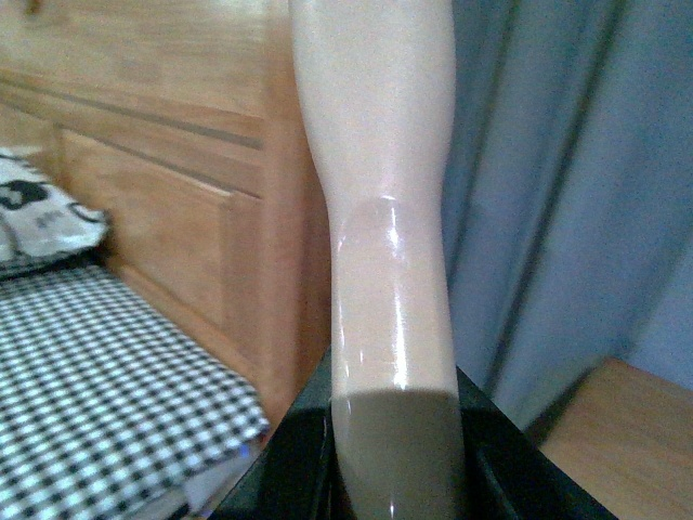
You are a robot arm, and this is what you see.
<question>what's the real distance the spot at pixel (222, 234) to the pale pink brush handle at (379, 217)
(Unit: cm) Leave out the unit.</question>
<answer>48.6</answer>
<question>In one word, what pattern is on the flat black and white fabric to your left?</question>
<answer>checkered</answer>
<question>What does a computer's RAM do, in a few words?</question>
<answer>holds data in active use</answer>
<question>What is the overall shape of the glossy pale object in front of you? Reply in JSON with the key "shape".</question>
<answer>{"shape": "long and rounded"}</answer>
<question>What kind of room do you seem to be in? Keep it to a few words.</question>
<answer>a bedroom</answer>
